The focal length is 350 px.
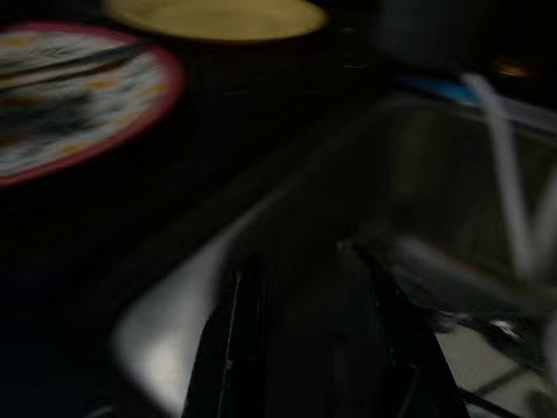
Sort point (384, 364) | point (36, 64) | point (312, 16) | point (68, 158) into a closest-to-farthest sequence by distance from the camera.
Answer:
point (384, 364)
point (68, 158)
point (36, 64)
point (312, 16)

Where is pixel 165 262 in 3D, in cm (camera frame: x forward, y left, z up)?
(18.2, 5.7, -3.1)

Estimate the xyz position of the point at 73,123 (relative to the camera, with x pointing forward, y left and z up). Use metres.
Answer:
(0.215, 0.123, 0.048)

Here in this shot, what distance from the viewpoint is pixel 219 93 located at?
0.27 m

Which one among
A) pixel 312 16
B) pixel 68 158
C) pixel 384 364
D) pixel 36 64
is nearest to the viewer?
pixel 384 364

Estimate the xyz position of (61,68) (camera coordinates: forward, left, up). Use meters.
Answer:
(0.264, 0.161, 0.100)

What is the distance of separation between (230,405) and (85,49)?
0.31 m

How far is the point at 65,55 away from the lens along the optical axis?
0.910 feet

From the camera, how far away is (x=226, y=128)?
0.24m

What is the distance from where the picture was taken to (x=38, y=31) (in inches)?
11.89

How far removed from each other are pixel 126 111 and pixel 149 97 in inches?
0.86

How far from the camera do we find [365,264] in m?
0.09

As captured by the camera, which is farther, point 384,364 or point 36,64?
point 36,64

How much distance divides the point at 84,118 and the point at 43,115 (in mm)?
26

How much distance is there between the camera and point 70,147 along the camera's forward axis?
0.20 m

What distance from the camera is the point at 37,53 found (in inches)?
10.84

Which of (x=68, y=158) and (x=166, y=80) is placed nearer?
(x=68, y=158)

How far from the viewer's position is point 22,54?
0.27m

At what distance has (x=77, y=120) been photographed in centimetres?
21.8

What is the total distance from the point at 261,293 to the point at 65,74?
0.847 feet

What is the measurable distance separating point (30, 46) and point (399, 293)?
1.092 ft
